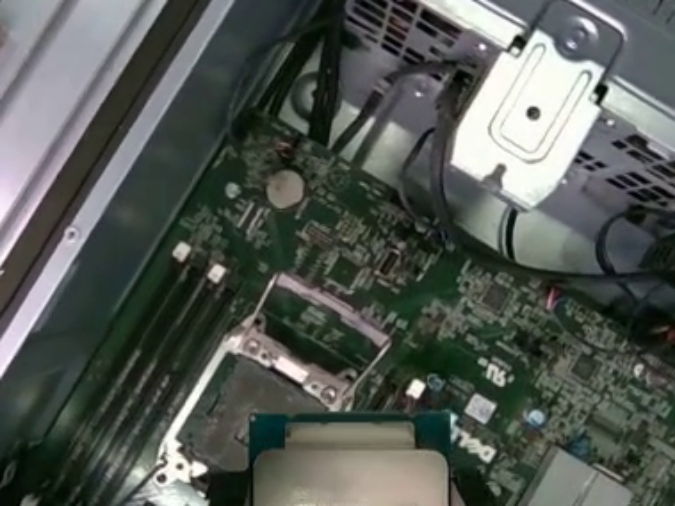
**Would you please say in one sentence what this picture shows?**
It shows a processor being held over a green motherboard inside an open computer case.

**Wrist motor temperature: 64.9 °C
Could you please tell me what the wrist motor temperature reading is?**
The wrist motor temperature is 64.9 °C.

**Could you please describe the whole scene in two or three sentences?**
The view looks down into an open metal computer case with a green circuit board inside. A processor is held at the bottom of the view, near an open socket with a metal frame, and long dark memory slots run along the left. Black cables, a round coin battery and a silvery metal bracket can be seen towards the top.

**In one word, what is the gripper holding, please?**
CPU

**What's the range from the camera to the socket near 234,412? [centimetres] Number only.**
36.6

